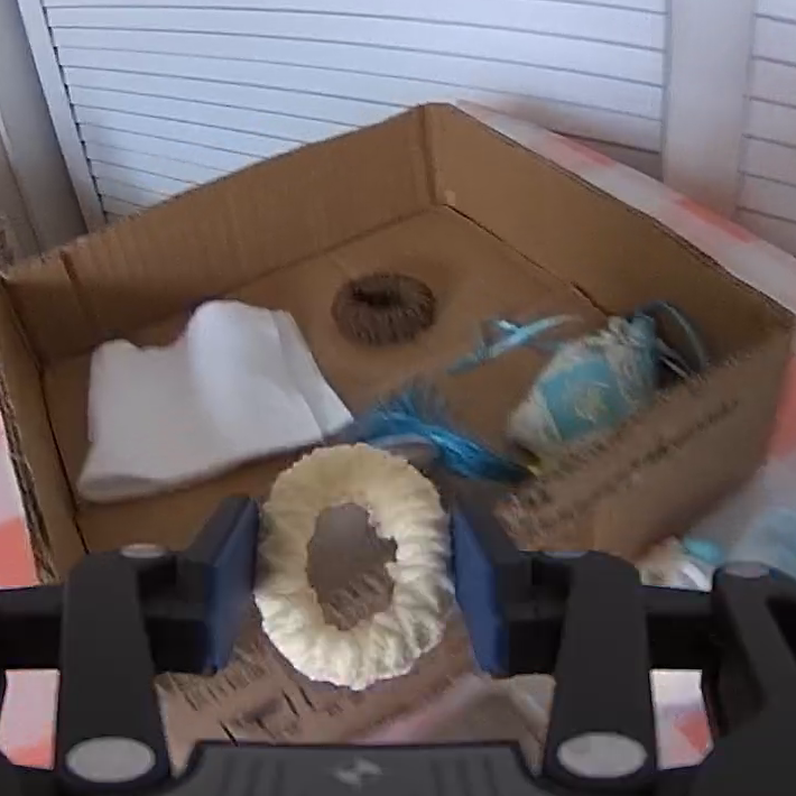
Query: The white folded cloth located at column 207, row 409 should sit in the middle of the final image. Adding canvas is not allowed, only trimming: which side, right or left?
Result: Right.
Query: If this photo were rotated 90 degrees counterclockwise, would the light blue pouch be above or below the brown scrunchie?
Result: Above.
Query: Which of the brown scrunchie or the light blue pouch does not have the other one to its left, from the camera's view?
Result: The brown scrunchie.
